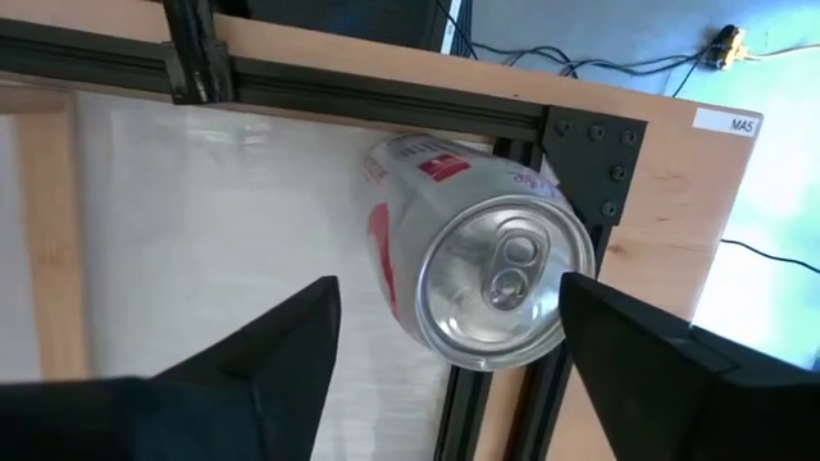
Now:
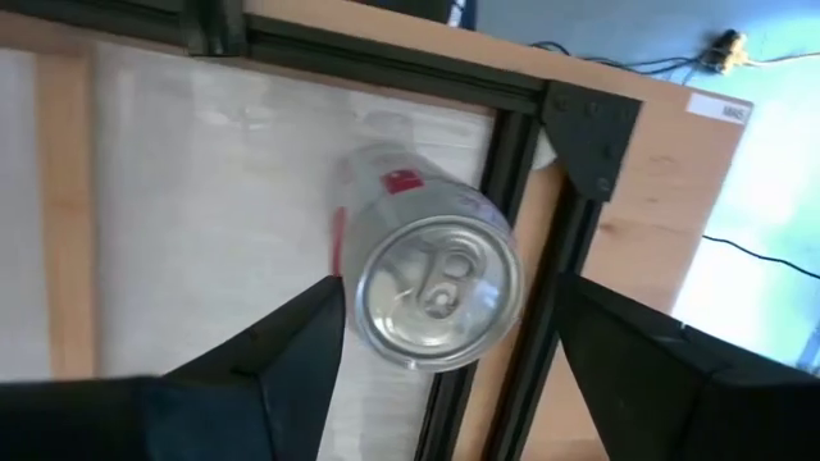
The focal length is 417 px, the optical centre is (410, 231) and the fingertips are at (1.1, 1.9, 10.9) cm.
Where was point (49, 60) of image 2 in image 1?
[29, 116]
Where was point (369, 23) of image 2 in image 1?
[358, 58]
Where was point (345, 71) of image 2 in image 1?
[337, 108]
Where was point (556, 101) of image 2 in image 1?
[557, 127]
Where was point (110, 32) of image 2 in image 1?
[91, 83]
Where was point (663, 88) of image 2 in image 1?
[667, 106]
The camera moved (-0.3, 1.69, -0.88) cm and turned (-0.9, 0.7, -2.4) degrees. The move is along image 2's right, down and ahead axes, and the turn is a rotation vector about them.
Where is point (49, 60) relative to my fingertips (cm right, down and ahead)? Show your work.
In image 1: (29, 116)
Lens distortion: small
Without the rotation = (29, 116) rotated by (0.9, -0.7, 2.4) degrees = (23, 91)
Shift in y = 91 - 60 = 31 px
Pixels from centre = 91 - 231 = -140 px
Depth = (focal length × move down - pixels from centre × move ahead) / shift = (417 × 1.69 - (-140) × (-0.88)) / 31 = (704.73 - 123.2) / 31 = 581.53 / 31 = 18.8 cm
Right of the camera ≈ -16.5 cm
Down from the camera ≈ -7.8 cm
Offset = (right, down, depth) - fingertips = (-16.5, -7.8, 18.8) - (1.1, 1.9, 10.9) = (-17.6, -9.7, 7.9) cm
Between the fingers? no
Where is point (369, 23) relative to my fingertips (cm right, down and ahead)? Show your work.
In image 1: (358, 58)
Lens distortion: small
Without the rotation = (358, 58) rotated by (0.9, -0.7, 2.4) degrees = (360, 48)
Shift in y = 48 - 23 = 25 px
Pixels from centre = 48 - 231 = -183 px
Depth = (focal length × move down - pixels from centre × move ahead) / shift = (417 × 1.69 - (-183) × (-0.88)) / 25 = (704.73 - 161.04) / 25 = 543.69 / 25 = 21.7 cm
Right of the camera = (x - centre x) × depth / focal length = (369 - 410) × 21.7 / 417 = -2.1 cm
Down from the camera = (y - centre y) × depth / focal length = (23 - 231) × 21.7 / 417 = -10.8 cm
Offset = (right, down, depth) - fingertips = (-2.1, -10.8, 21.7) - (1.1, 1.9, 10.9) = (-3.2, -12.7, 10.8) cm
Between the fingers? no
